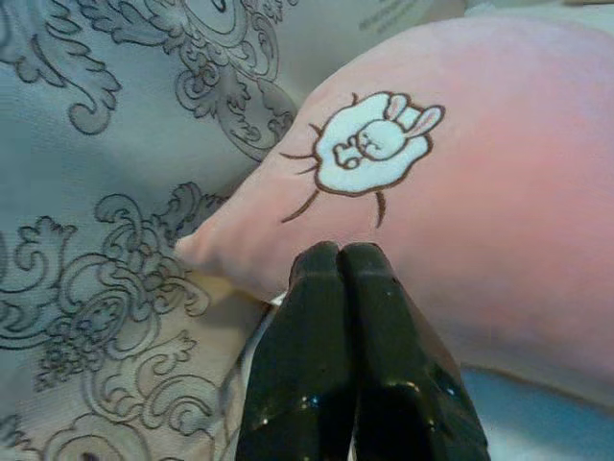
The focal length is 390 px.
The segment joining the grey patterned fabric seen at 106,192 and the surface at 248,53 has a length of 7.5 inches.
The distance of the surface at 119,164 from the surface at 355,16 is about 16.0 inches.
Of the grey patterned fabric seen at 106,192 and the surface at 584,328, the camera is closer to the surface at 584,328.
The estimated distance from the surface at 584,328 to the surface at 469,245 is 2.2 inches.
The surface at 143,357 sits 10.1 inches from the camera.
